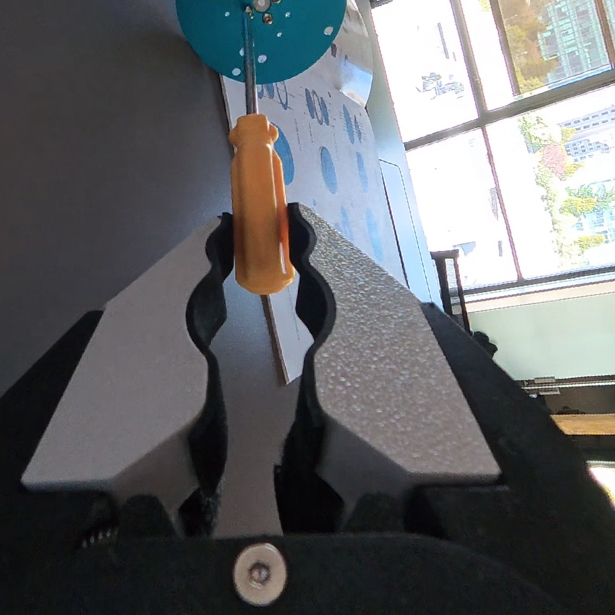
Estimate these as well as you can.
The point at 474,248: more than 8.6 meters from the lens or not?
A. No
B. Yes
A.

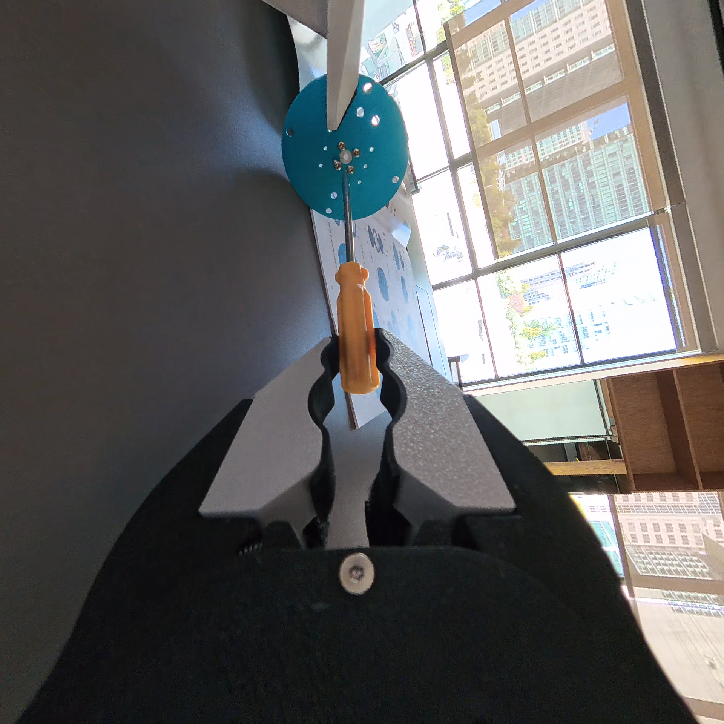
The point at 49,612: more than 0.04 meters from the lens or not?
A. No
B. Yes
B.

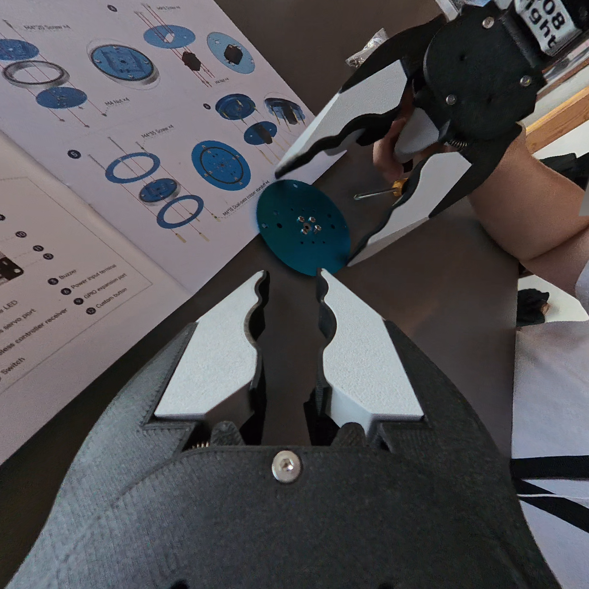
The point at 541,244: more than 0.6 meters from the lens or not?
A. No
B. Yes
A.

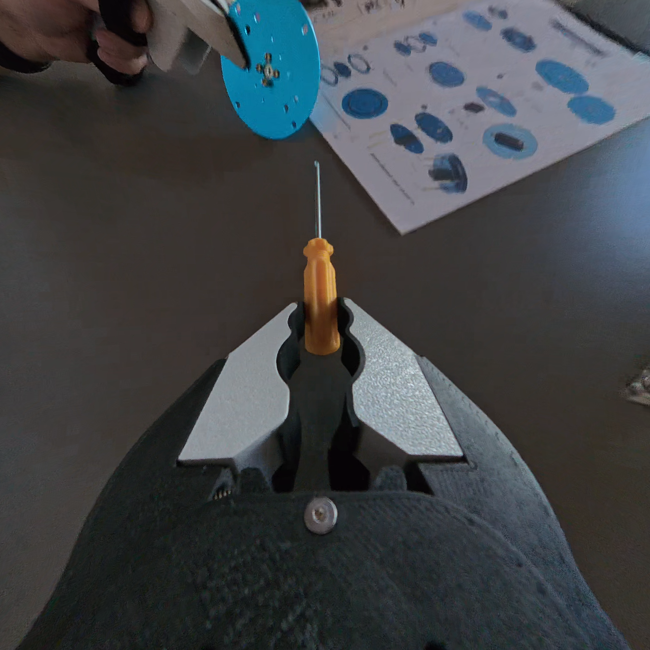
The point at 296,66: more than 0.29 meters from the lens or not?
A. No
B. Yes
A.

